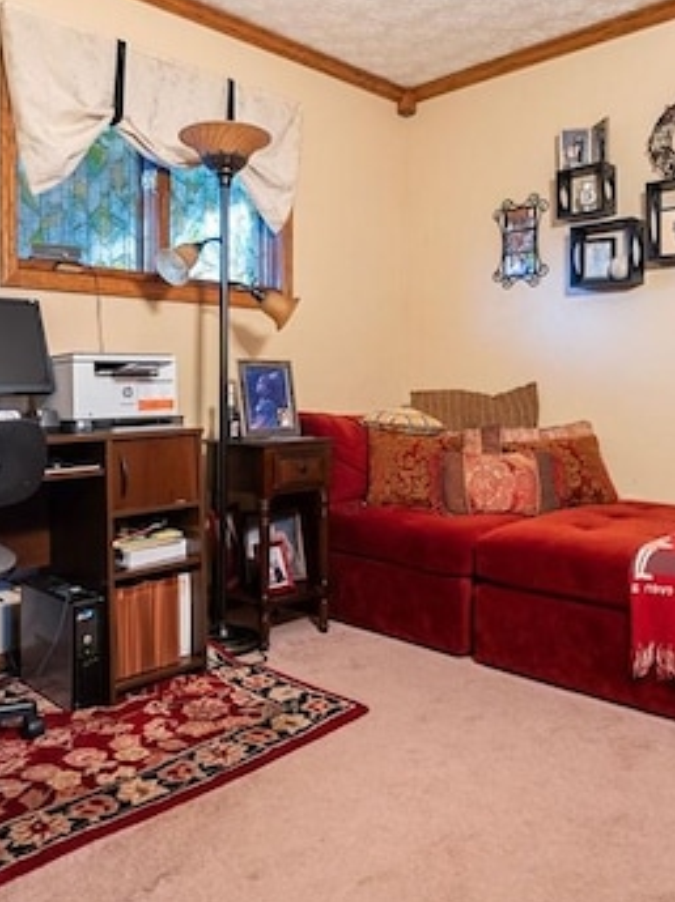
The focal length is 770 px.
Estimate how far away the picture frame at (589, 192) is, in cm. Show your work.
Edge pixels: (554, 192), (616, 192)
Real size ≈ 29.5 cm
Size in the image = 616 - 554 = 62 px
Depth = focal length * real size / size in the image = 770 * 29.5 / 62 = 366.4 cm
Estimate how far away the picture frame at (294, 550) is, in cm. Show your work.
Edge pixels: (284, 512), (295, 581)
Real size ≈ 30.4 cm
Size in the image = sqrt((295 - 284)^2 + (581 - 512)^2) = 70 px
Depth = focal length * real size / size in the image = 770 * 30.4 / 70 = 334.4 cm
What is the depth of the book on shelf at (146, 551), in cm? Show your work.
Edge pixels: (115, 553), (188, 540)
Real size ≈ 25.3 cm
Size in the image = sqrt((188 - 115)^2 + (553 - 540)^2) = 74 px
Depth = focal length * real size / size in the image = 770 * 25.3 / 74 = 263.3 cm
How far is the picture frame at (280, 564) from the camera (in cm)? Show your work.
Edge pixels: (283, 536), (282, 591)
Real size ≈ 22.9 cm
Size in the image = sqrt((283 - 282)^2 + (591 - 536)^2) = 55 px
Depth = focal length * real size / size in the image = 770 * 22.9 / 55 = 320.6 cm
